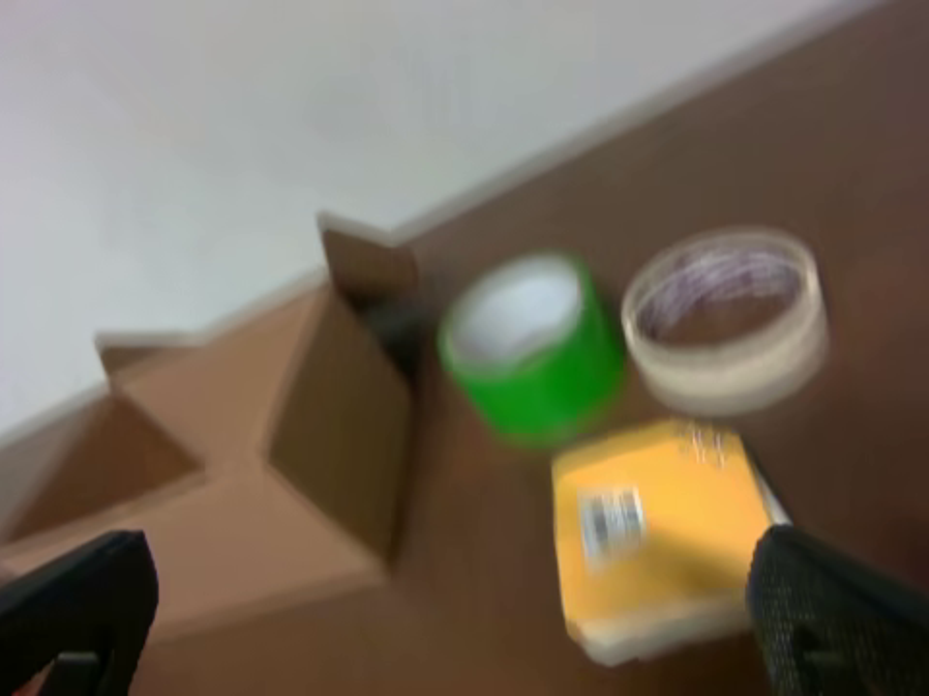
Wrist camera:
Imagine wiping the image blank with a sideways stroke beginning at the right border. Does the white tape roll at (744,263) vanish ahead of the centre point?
Yes
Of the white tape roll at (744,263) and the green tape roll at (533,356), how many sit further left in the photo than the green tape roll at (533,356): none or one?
None
